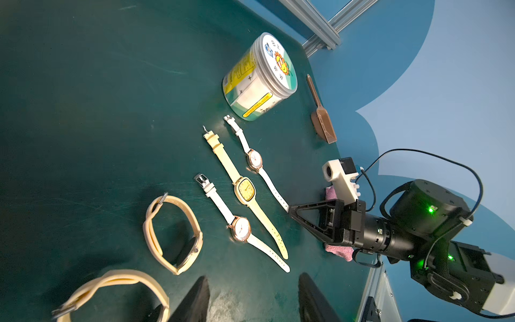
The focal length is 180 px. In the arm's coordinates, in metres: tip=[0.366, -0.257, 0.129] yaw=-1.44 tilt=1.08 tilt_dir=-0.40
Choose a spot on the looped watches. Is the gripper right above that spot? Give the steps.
Looped watches: at (178, 234)
Spot straight below the gripper: (181, 269)
Error right in the image ≈ 0.003 m
Error up in the image ≈ 0.029 m
Image right, in the arm's axes = (cos(yaw), sin(yaw)) = (cos(-1.44), sin(-1.44)) = (0.130, -0.991)
Image up, in the arm's axes = (-sin(yaw), cos(yaw)) = (0.991, 0.130)
Move = error right × image right + error up × image up = 0.003 × (0.130, -0.991) + 0.029 × (0.991, 0.130) = (0.029, 0.001) m
New position = tip + move = (0.366, -0.257) + (0.029, 0.001) = (0.395, -0.256) m
Distance to move = √(0.029² + 0.001²) = 0.029 m
Lined up (within 0.02 m)? 0.029 ≥ 0.02, so no
